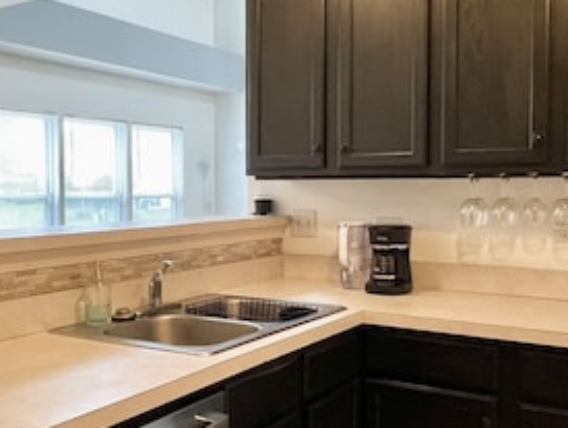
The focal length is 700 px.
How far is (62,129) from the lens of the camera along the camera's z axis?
20.1 ft

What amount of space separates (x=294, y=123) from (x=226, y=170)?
5698mm

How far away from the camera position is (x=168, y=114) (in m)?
7.59

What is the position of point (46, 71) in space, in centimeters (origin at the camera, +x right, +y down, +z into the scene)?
(-209, -125, 588)

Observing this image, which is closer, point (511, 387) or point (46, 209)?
point (511, 387)

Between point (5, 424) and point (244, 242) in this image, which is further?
point (244, 242)

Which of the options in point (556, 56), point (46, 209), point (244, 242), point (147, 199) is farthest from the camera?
point (147, 199)

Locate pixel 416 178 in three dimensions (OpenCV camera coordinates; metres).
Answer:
(0.51, -0.14, 2.88)

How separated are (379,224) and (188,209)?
552 centimetres

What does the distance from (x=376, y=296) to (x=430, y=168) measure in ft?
1.65

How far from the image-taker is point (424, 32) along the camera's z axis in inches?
100

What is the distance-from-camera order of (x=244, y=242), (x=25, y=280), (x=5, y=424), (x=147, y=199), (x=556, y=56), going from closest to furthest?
(x=5, y=424) → (x=25, y=280) → (x=556, y=56) → (x=244, y=242) → (x=147, y=199)

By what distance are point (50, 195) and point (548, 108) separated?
476 centimetres

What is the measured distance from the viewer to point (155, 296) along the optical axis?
227cm

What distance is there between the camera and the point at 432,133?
2.56 metres

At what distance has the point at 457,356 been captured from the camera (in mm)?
2230

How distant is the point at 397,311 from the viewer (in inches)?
92.6

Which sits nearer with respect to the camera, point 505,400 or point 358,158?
point 505,400

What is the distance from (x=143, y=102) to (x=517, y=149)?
5302 mm

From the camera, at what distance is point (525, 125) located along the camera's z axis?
242 cm

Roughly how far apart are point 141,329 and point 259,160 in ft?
3.31

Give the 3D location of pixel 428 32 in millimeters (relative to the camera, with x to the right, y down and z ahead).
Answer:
(496, -643, 2552)

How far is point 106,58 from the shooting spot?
578cm
